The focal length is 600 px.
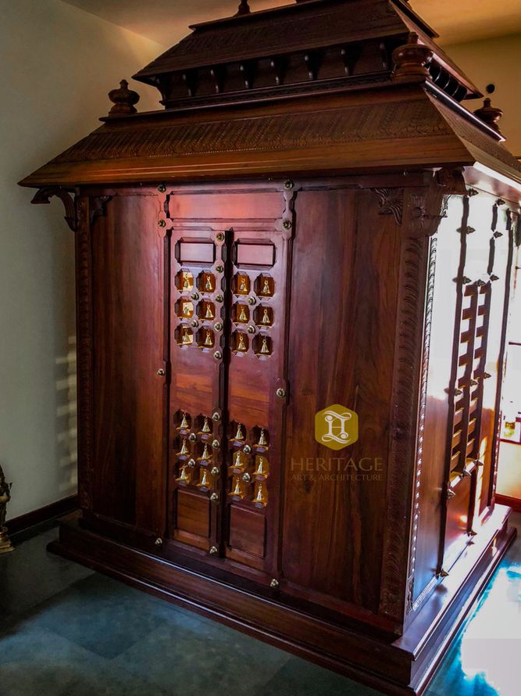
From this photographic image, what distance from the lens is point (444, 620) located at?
2.32 m

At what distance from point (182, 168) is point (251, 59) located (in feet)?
1.71

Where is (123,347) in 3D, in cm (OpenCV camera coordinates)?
(-61, 0, 265)

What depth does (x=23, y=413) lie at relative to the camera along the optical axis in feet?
10.0

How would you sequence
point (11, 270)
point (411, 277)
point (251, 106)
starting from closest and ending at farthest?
point (411, 277), point (251, 106), point (11, 270)

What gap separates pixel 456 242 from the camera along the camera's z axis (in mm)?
2133

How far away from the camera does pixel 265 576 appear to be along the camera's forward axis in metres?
2.37

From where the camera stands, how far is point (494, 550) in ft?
9.68

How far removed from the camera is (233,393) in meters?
2.38

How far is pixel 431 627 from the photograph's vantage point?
216cm

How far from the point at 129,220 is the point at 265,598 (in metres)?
1.63

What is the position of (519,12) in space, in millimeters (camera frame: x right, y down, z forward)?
(1241, -1602, 2857)

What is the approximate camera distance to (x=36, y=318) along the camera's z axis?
307cm

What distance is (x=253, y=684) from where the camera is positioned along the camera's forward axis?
6.85ft

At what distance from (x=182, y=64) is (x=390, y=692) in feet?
8.18

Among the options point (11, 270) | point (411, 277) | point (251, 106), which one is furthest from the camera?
point (11, 270)

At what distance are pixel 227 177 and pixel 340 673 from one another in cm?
180

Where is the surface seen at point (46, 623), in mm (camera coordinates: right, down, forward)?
(-847, 1089, 2396)

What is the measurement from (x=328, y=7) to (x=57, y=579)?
104 inches

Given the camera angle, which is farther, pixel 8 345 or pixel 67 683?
pixel 8 345

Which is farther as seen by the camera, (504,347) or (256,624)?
(504,347)

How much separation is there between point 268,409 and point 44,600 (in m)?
1.28
